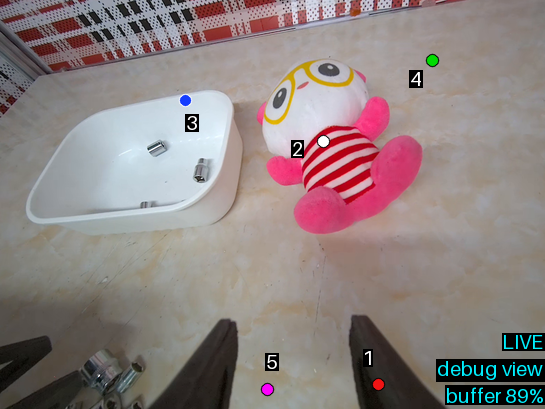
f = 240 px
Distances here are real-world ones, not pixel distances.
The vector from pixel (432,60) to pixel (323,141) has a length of 26.7 centimeters.
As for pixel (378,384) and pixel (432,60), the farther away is pixel (432,60).
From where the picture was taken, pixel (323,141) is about 21.5 centimeters away.
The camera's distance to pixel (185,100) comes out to 32.1 centimeters.
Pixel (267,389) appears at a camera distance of 20.0 centimeters.
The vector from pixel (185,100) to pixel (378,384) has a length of 34.3 centimeters.
